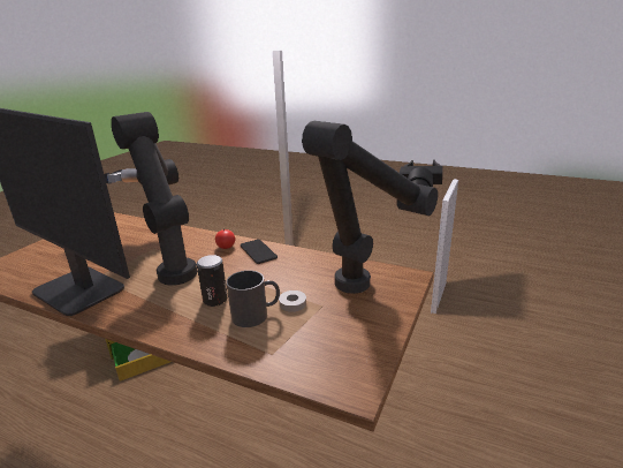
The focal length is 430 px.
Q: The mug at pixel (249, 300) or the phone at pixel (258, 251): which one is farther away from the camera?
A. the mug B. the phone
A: B.
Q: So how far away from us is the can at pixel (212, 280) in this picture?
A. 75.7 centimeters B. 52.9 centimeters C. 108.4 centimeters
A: C.
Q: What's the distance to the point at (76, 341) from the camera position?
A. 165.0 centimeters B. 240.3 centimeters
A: B.
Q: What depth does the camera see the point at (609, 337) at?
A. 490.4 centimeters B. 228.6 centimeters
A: B.
